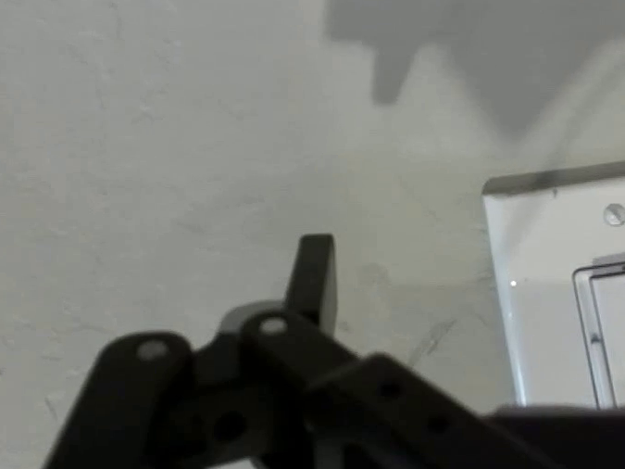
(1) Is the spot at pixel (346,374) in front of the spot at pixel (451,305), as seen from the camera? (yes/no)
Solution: yes
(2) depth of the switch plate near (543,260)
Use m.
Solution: 0.205 metres
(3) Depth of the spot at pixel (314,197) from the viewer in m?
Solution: 0.225 metres
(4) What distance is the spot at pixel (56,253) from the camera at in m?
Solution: 0.236 metres
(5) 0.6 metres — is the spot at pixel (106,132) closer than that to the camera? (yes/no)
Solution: yes
